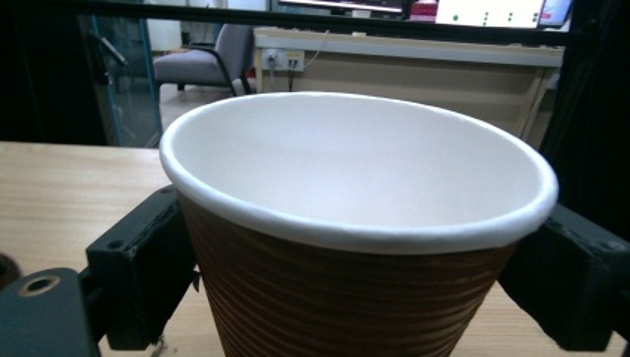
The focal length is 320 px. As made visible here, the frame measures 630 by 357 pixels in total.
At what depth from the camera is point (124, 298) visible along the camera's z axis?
0.208ft

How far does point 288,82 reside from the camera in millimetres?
1320

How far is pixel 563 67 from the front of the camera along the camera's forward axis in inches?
40.29

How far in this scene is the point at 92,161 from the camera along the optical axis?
311 mm

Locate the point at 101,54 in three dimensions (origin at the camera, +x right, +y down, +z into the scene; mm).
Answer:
(-822, -479, 1241)

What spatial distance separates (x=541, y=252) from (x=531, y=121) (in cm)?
160.3

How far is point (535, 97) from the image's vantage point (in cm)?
134.5

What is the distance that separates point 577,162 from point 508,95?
47.3 cm

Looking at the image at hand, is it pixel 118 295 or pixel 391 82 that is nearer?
pixel 118 295

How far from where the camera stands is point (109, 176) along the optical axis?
28.6 cm

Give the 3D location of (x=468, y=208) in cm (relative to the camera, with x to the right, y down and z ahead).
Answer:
(3.8, 0.8, 8.0)

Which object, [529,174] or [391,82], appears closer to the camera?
[529,174]

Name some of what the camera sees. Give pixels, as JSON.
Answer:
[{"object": "cup", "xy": [357, 223]}]

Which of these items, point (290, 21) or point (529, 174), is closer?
point (529, 174)

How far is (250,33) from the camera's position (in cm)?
291.4

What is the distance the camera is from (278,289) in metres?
0.05

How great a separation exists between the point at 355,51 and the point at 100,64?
3.262ft

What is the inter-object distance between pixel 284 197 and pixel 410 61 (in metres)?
1.37
